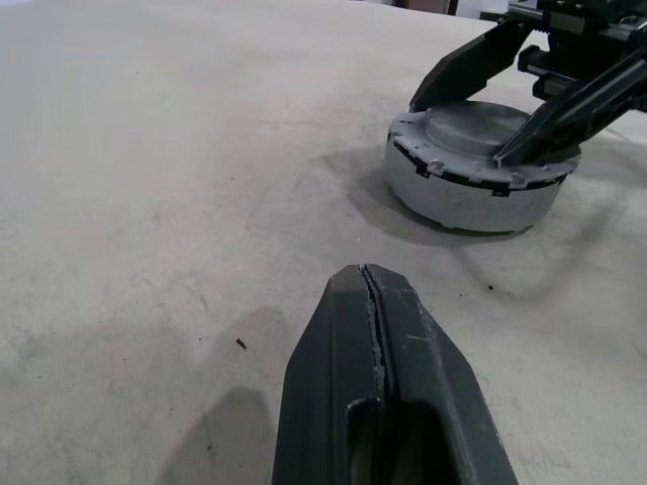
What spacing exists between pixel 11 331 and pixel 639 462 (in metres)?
0.191

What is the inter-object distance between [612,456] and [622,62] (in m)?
0.150

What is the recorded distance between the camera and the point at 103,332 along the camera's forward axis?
0.425ft

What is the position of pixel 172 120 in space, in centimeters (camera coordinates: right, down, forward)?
(-9.6, -7.9, 25.1)

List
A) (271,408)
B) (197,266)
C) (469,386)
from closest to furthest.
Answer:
(469,386) → (271,408) → (197,266)

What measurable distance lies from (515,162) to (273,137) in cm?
13.6

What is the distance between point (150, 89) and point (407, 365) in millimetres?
300

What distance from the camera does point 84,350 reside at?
0.406 ft

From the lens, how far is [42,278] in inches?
5.78

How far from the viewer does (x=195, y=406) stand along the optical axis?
11.3cm

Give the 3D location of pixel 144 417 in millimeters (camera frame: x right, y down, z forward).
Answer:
(-49, 48, 108)

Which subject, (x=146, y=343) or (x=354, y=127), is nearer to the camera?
(x=146, y=343)

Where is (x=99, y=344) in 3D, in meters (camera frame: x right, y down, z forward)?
(-0.072, 0.032, 0.126)

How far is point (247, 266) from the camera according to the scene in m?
0.157

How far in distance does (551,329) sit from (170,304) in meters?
0.136

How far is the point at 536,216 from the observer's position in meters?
0.176

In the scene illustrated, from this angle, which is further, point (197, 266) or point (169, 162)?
point (169, 162)

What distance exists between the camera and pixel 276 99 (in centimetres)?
28.3

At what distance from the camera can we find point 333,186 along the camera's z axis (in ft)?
0.670

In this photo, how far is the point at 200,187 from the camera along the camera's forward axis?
0.197 m

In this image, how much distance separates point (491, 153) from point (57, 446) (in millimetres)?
183

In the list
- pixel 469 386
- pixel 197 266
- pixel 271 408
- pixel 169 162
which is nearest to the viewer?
pixel 469 386
